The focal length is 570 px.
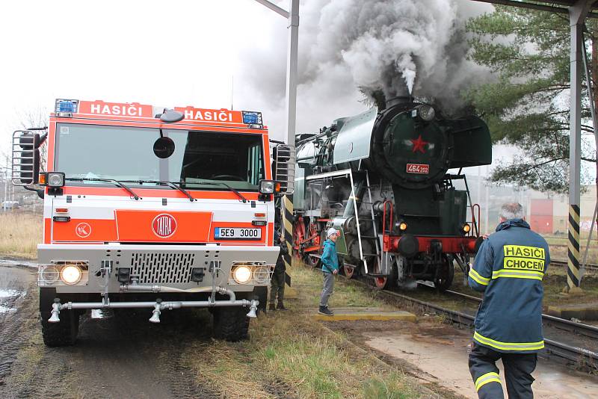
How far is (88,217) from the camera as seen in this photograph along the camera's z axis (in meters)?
5.64

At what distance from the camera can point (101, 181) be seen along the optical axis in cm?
588

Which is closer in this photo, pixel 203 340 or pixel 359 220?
pixel 203 340

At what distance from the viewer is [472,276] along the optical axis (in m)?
4.13

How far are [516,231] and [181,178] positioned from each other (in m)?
3.56

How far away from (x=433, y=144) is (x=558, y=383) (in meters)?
6.25

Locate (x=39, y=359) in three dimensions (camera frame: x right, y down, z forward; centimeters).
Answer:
(-270, 166, 593)

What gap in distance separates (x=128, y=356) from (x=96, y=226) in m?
1.57

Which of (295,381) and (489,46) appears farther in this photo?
(489,46)

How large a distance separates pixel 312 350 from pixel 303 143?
433 inches

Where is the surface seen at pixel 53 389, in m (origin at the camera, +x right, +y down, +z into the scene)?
(-2.16, 1.67, 5.00)

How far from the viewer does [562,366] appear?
6.62m

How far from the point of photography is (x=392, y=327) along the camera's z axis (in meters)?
8.45

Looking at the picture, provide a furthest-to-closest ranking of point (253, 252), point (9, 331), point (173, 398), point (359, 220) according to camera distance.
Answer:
point (359, 220)
point (9, 331)
point (253, 252)
point (173, 398)

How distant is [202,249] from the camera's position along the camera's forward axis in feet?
19.2

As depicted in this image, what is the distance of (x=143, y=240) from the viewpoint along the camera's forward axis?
227 inches

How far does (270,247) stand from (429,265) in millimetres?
6097

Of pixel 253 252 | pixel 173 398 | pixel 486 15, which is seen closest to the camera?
pixel 173 398

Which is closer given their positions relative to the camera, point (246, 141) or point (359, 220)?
point (246, 141)

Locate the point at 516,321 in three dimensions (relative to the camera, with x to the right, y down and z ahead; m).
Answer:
(1.49, 0.83, 3.89)

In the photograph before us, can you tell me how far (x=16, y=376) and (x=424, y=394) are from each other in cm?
376

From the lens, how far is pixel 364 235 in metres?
11.7

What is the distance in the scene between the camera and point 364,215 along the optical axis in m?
12.1
